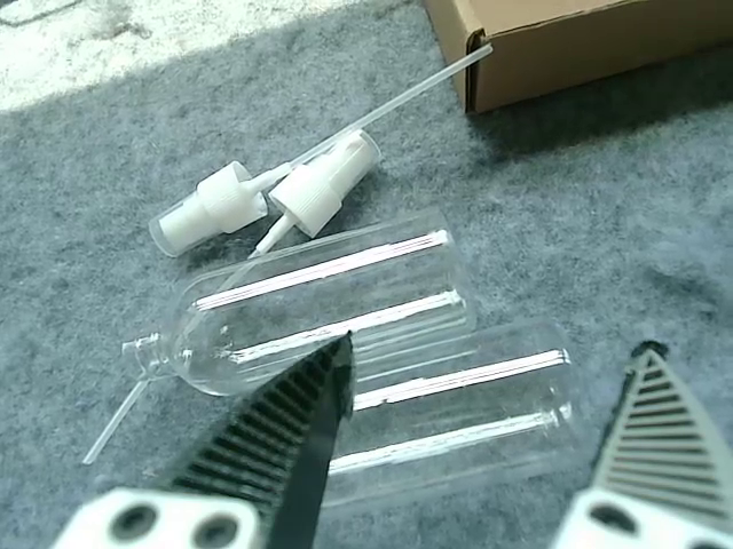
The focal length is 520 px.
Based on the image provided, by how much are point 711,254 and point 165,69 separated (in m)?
0.234

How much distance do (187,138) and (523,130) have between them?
140mm

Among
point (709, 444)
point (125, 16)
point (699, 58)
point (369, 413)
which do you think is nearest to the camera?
point (709, 444)

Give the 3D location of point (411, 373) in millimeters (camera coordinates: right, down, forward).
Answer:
(16, 34, 175)

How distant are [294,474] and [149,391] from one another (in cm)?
11.9

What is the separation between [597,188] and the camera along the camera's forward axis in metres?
0.186

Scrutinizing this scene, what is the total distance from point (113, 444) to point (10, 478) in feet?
0.137

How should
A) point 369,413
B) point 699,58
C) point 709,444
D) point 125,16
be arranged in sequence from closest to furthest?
point 709,444, point 369,413, point 699,58, point 125,16

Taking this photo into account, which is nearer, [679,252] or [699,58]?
[679,252]

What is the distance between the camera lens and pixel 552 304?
0.575 ft

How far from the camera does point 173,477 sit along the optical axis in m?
0.085

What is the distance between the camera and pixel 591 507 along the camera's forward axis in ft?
0.227

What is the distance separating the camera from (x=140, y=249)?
0.209m

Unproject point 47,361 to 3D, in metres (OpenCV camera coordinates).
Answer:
(-0.122, 0.034, 0.200)

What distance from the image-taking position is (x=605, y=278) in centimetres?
17.5

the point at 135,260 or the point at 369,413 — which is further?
the point at 135,260

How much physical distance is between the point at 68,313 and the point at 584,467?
0.195 meters

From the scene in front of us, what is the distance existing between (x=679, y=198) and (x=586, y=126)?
0.042 metres

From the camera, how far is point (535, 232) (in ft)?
0.606

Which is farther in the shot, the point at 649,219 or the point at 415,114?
the point at 415,114

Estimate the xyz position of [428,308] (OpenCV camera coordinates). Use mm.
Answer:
(22, 12, 181)

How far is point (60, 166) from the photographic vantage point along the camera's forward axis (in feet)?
0.757

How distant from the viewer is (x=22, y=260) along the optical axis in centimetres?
21.8
